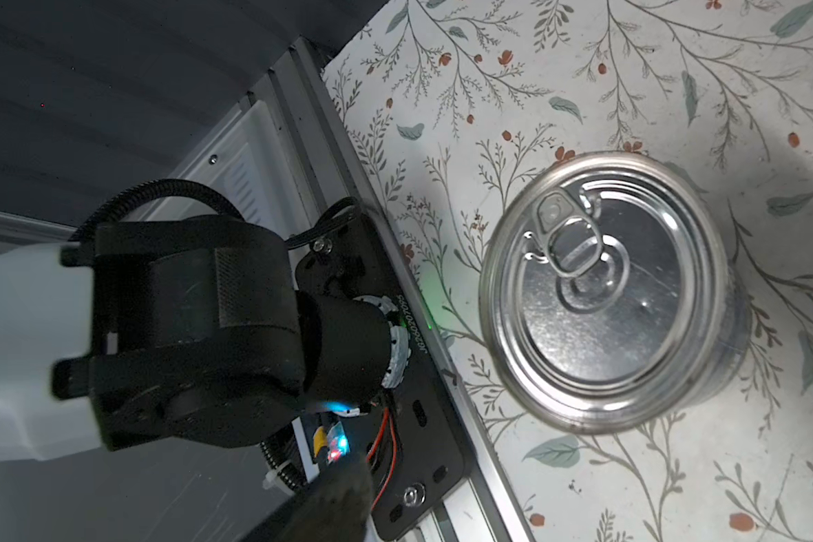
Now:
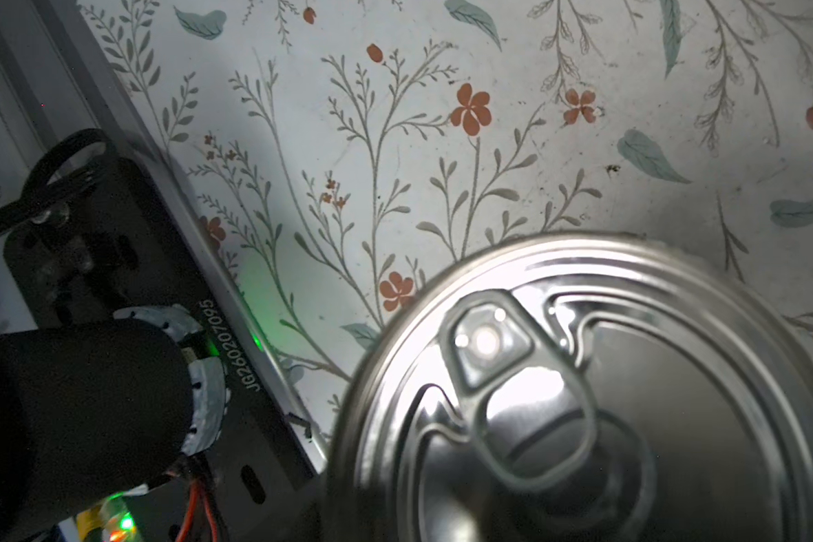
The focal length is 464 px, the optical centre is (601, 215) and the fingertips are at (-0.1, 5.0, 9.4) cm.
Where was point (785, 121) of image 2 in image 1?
[773, 144]
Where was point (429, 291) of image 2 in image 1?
[525, 193]
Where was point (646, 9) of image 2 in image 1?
[674, 87]
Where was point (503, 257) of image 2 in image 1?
[562, 171]
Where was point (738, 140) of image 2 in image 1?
[741, 160]
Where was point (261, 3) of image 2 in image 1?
[443, 116]
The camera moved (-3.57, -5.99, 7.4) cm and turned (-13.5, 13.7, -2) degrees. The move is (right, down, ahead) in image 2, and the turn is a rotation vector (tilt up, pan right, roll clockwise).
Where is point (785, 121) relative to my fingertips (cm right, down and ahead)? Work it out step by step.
Match in image 1: (773, 144)
Lens distortion: small
Corrected for the turn = (773, 144) rotated by (13.5, -13.7, 2) degrees = (666, 38)
Parallax in x = 666 - 785 = -119 px
Pixels from centre = 666 - 601 = 65 px
Depth = (focal length × move right - pixels from centre × move ahead) / parallax = (464 × (-3.57) - 65 × 7.4) / (-119) = (-1656.48 - 481) / (-119) = -2137.48 / (-119) = 18.0 cm
Right of the camera ≈ 7.2 cm
Down from the camera ≈ -3.4 cm
Offset = (right, down, depth) - fingertips = (7.2, -3.4, 18.0) - (-0.1, 5.0, 9.4) = (7.3, -8.4, 8.6) cm
Would closing now pinch that exact spot? no
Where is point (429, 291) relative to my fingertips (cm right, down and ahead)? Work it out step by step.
Match in image 1: (525, 193)
Lens distortion: small
Corrected for the turn = (525, 193) rotated by (13.5, -13.7, 2) degrees = (400, 68)
Parallax in y = 68 - 291 = -223 px
Pixels from centre = 68 - 215 = -147 px
Depth = (focal length × move down - pixels from centre × move ahead) / parallax = (464 × (-5.99) - (-147) × 7.4) / (-223) = (-2779.36 - (-1087.8)) / (-223) = -1691.56 / (-223) = 7.6 cm
Right of the camera = (x - centre x) × depth / focal length = (429 - 601) × 7.6 / 464 = -2.8 cm
Down from the camera = (y - centre y) × depth / focal length = (291 - 215) × 7.6 / 464 = 1.2 cm
Offset = (right, down, depth) - fingertips = (-2.8, 1.2, 7.6) - (-0.1, 5.0, 9.4) = (-2.7, -3.8, -1.8) cm
Would closing now pinch that exact spot? no
